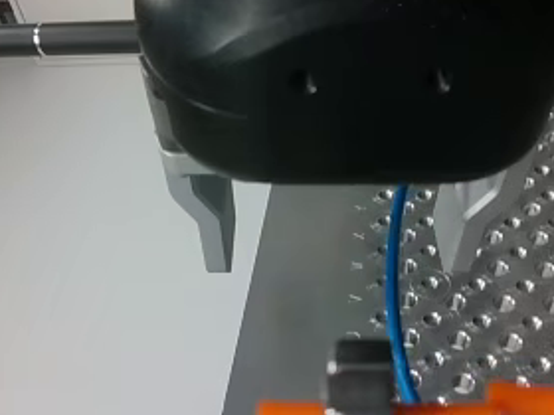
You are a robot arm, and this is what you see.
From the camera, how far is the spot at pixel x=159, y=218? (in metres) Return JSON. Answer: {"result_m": 1.3}
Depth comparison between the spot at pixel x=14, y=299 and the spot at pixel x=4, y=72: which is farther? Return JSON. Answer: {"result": "spot at pixel x=4, y=72"}
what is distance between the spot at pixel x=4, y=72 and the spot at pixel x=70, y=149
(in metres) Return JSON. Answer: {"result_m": 0.5}
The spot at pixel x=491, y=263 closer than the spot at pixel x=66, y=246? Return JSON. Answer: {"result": true}
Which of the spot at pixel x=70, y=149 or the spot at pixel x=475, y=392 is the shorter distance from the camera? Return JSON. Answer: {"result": "spot at pixel x=475, y=392"}
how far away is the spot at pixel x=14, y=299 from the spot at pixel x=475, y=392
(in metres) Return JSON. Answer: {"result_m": 1.1}
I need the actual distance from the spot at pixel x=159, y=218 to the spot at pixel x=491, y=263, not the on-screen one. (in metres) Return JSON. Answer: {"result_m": 1.1}
